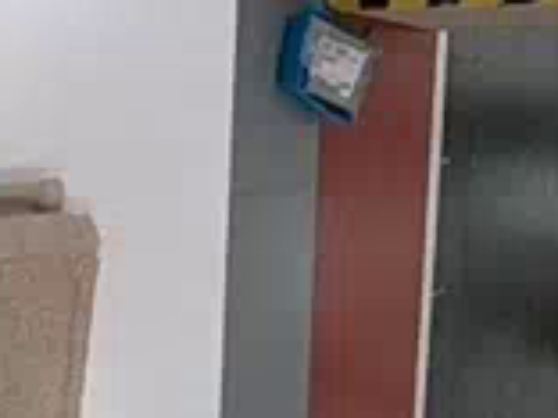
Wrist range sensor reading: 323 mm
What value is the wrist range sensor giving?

323 mm

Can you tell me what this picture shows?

It is a blurry view of a white surface with a tan object at the left, beside grey and reddish-brown strips where a blue and grey item with a pale label sits near the top.

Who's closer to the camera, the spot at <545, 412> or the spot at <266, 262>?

spot at <266, 262>

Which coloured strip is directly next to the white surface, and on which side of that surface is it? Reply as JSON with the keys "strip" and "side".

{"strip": "grey", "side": "right"}

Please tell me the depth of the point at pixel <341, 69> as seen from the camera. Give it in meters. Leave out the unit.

1.98

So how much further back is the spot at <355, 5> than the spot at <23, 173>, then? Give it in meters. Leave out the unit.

1.79

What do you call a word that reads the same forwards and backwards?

It is called a palindrome.

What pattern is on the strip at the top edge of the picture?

It has alternating yellow and black markings.

